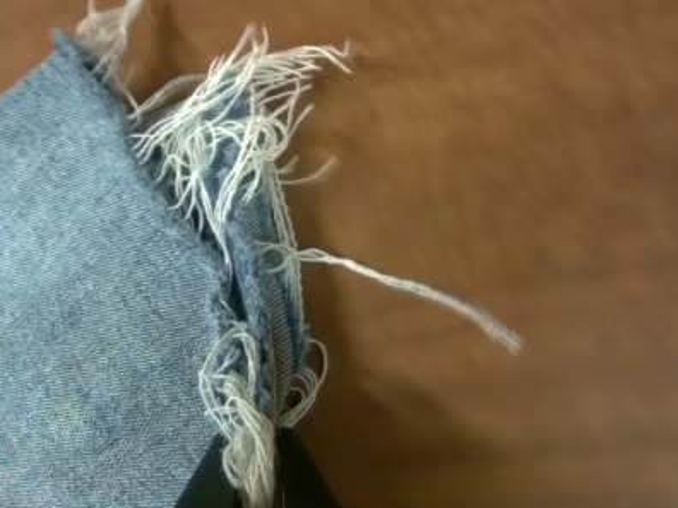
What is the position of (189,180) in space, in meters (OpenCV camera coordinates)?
(-0.033, -0.016, 0.117)

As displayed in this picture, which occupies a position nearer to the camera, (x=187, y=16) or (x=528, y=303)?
(x=528, y=303)

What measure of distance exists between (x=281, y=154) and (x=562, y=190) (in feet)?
0.17

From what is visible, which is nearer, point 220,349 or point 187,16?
point 220,349

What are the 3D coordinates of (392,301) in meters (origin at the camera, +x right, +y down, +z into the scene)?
(0.009, 0.009, 0.104)

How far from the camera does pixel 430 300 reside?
0.10m

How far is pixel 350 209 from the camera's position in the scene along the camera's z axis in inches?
4.30

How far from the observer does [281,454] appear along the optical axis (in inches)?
3.10

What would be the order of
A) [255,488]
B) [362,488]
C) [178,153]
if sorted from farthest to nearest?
[178,153] > [362,488] > [255,488]

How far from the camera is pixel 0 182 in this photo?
128mm

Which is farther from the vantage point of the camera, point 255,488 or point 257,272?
point 257,272

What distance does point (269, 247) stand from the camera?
109mm

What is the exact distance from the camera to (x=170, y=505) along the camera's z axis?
103mm

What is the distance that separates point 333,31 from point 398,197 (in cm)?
4.0

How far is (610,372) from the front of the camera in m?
0.09

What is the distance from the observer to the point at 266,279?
0.11 meters

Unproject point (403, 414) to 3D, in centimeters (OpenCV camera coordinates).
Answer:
(1.1, 2.8, 9.9)

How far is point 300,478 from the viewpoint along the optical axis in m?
0.07

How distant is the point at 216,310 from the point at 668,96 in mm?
88

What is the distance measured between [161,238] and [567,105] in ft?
0.27

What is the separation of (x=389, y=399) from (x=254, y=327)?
28mm

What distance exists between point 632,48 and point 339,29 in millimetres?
54

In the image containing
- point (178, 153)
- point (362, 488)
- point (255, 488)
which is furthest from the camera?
point (178, 153)
